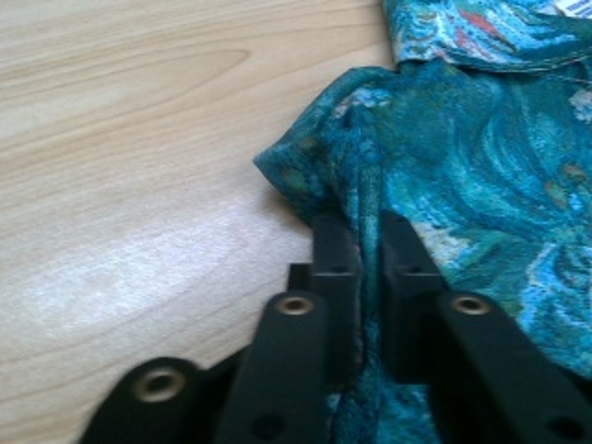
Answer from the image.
Operator: I'm trying to tell which is farther from the camera, the surface at 119,320 or the surface at 309,100.
Robot: The surface at 309,100
Operator: What's the distance to the surface at 124,184 from the camera position? Answer in inches.
Robot: 4.7 inches
Operator: Quick check: how far is the surface at 250,189 from the surface at 546,246? Answer in inches.
Robot: 3.4 inches
Operator: How far does the surface at 250,189 lie from the point of view of this shot? Answer in inches.
Robot: 4.8 inches
Operator: What's the depth to the surface at 487,232? Answer in inches.
Robot: 3.8 inches
Operator: Camera-to-surface at 546,246 range? Answer in inches.
Robot: 4.2 inches
Operator: what is distance of the surface at 215,309 to the camera
Answer in inches.
Robot: 4.2 inches
